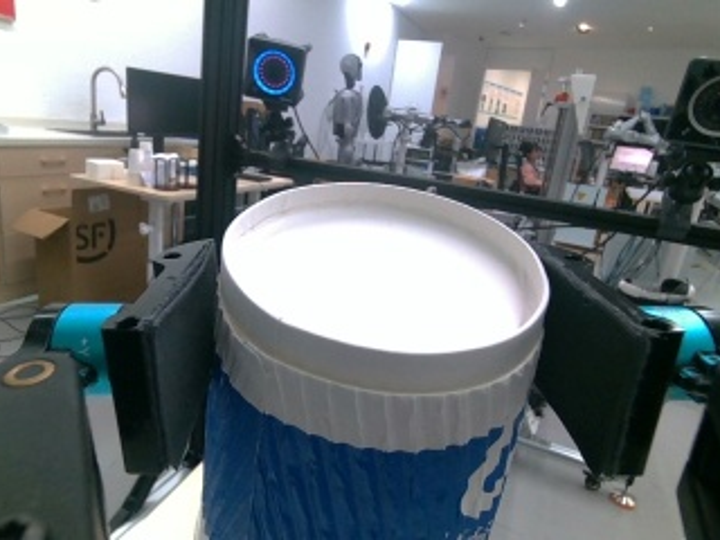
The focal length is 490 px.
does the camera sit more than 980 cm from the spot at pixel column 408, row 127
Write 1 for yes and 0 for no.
0
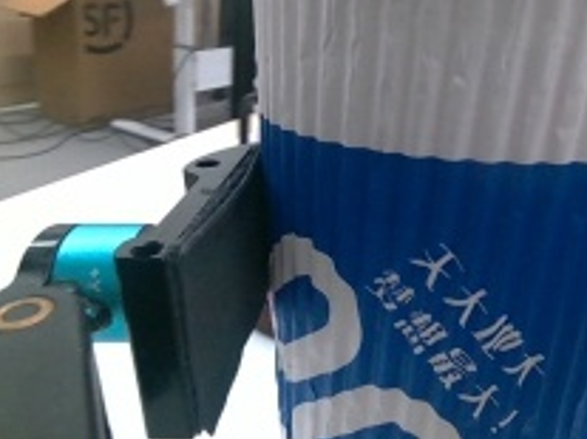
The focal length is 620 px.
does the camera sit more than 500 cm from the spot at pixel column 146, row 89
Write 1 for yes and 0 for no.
0
